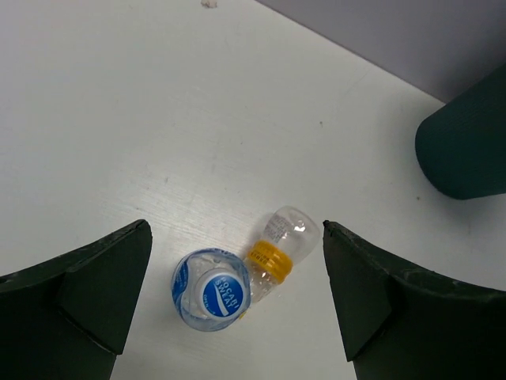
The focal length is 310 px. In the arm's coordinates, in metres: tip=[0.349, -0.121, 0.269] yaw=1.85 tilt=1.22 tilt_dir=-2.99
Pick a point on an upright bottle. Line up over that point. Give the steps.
Upright bottle: at (212, 289)
Spot straight below the gripper: (200, 251)
Gap right in the image ≈ 0.000 m
Gap up in the image ≈ -0.028 m
Image right, in the arm's axes = (cos(yaw), sin(yaw)) = (cos(1.85), sin(1.85)) = (-0.276, 0.961)
Image up, in the arm's axes = (-sin(yaw), cos(yaw)) = (-0.961, -0.276)
Move = gap right × image right + gap up × image up = 0.000 × (-0.276, 0.961) + (-0.028) × (-0.961, -0.276) = (0.027, 0.008) m
New position = tip + move = (0.349, -0.121) + (0.027, 0.008) = (0.376, -0.113) m
Length of the move = √(0.027² + 0.008²) = 0.028 m
Lined up already (within 0.02 m)? 0.028 ≥ 0.02, so no
